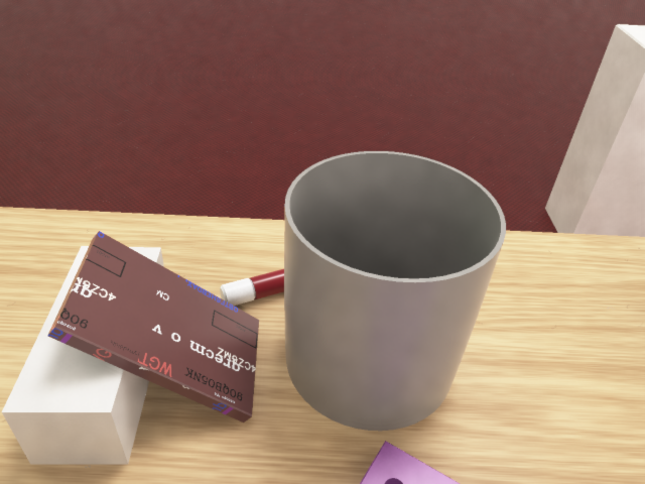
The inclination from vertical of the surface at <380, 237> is 1°.
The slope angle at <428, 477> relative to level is 0°.
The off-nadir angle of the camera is 51°.
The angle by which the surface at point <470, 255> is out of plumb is 0°.
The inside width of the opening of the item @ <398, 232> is 71 millimeters.
